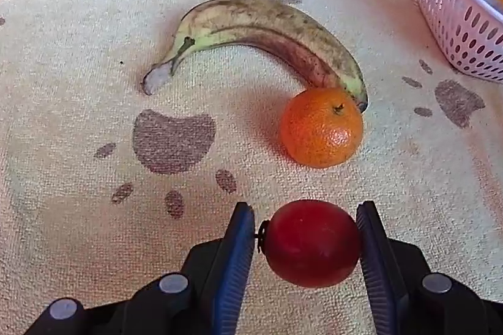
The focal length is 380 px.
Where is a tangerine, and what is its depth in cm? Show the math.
Pixel: (321, 127)
Edge pixels: (278, 128), (363, 128)
Size in pixels = 363 - 278 = 85 px
True size ≈ 4.0 cm
Depth = focal length × true size / size in pixels = 380 × 4.0 / 85 = 17.9 cm
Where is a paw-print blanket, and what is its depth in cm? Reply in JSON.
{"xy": [33, 140], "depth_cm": 15.4}
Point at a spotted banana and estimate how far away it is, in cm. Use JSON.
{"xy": [260, 36], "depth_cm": 22.0}
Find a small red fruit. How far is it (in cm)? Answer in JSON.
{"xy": [311, 243], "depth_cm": 10.5}
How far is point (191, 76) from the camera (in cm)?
20.7
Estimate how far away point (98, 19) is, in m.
0.22
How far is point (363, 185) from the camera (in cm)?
19.0
